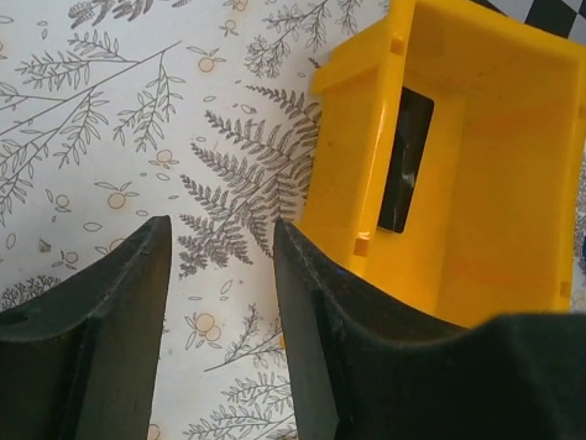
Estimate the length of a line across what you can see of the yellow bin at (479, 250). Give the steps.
True size ≈ 12.8 cm
Edges: (319, 139), (580, 165)
Size in the image = √((580 - 319)² + (165 - 139)²) = 262 px
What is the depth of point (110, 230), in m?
0.247
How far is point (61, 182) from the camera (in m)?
0.241
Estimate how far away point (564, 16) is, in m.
0.317
